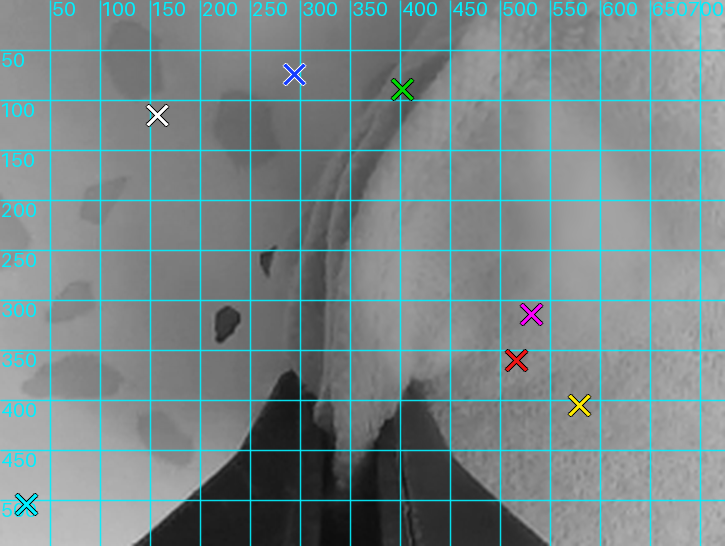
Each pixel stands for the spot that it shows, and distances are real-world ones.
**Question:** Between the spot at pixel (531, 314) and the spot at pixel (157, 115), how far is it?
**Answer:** 56 mm

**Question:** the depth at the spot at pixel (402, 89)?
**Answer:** 122 mm

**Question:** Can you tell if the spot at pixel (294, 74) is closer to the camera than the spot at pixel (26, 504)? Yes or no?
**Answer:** yes

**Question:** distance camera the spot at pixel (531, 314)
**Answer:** 136 mm

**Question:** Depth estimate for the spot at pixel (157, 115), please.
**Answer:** 126 mm

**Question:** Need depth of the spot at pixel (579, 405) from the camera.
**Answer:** 144 mm

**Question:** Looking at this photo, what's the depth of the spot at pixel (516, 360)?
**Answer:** 140 mm

